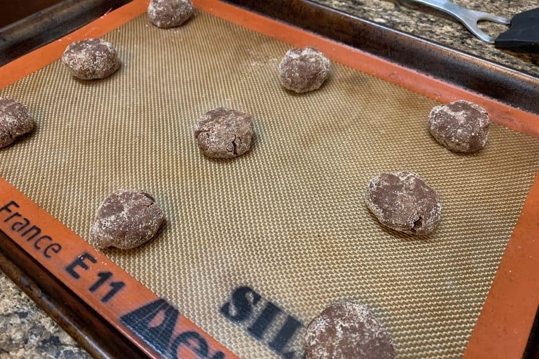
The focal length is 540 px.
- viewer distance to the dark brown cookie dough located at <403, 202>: 29.0 centimeters.
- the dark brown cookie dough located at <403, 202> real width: 4.3 centimeters.
